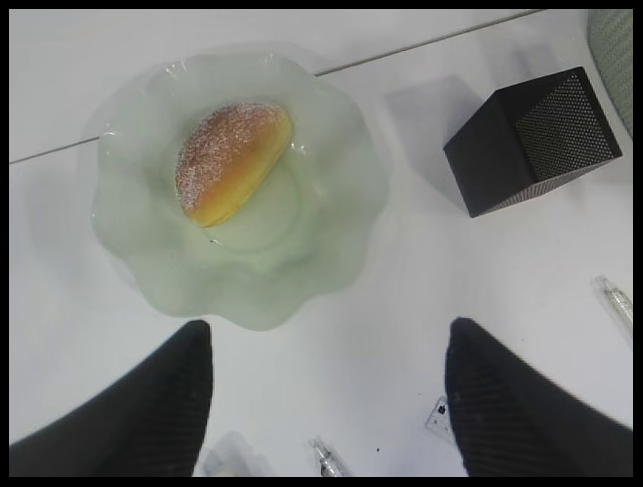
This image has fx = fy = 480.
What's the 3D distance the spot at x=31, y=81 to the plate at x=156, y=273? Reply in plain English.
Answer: The vector from the spot at x=31, y=81 to the plate at x=156, y=273 has a length of 21.6 centimetres.
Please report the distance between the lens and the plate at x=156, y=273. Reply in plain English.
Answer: The camera is separated from the plate at x=156, y=273 by 35.5 centimetres.
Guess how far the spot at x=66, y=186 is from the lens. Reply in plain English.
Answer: The camera depth at the spot at x=66, y=186 is 40.4 centimetres.
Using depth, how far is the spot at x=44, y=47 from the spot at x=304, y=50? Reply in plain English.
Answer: The real-world distance between the spot at x=44, y=47 and the spot at x=304, y=50 is approximately 23.0 centimetres.
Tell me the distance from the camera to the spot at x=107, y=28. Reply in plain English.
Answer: The spot at x=107, y=28 appears at a camera distance of 43.6 centimetres.
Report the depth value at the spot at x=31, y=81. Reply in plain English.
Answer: In camera coordinates, the spot at x=31, y=81 has a depth of 41.9 centimetres.
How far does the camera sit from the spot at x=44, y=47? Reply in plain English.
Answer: Relative to the camera, the spot at x=44, y=47 sits at a depth of 42.6 centimetres.
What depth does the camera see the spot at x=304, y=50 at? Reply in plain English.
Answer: The spot at x=304, y=50 sits 45.0 centimetres from the camera.
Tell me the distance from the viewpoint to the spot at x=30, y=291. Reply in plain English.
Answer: The distance from the camera to the spot at x=30, y=291 comes out to 38.5 centimetres.
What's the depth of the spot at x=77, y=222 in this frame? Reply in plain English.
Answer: The depth of the spot at x=77, y=222 is 39.9 centimetres.
